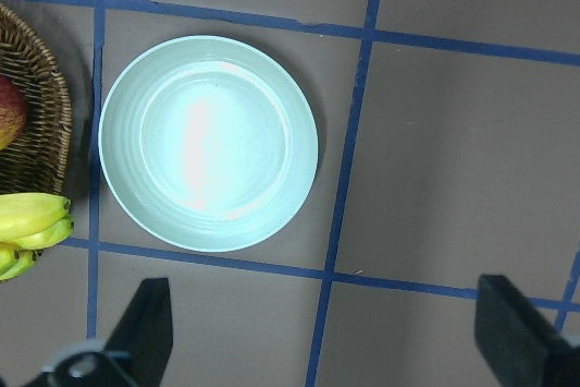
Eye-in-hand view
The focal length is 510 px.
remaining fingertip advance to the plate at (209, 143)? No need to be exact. roughly 31 centimeters
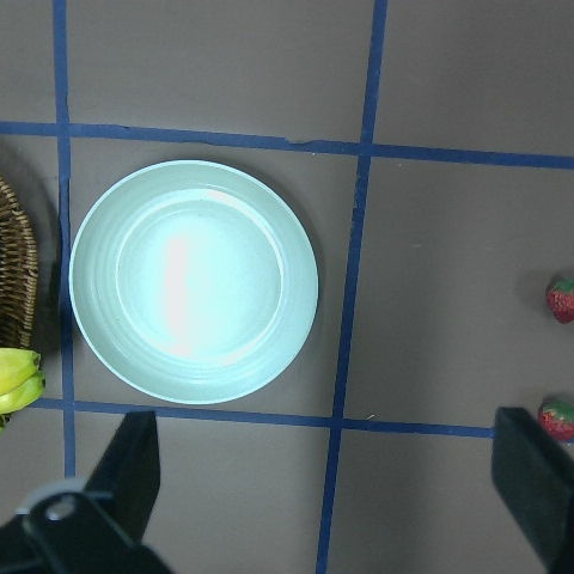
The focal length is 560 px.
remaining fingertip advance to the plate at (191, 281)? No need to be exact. roughly 30 centimeters
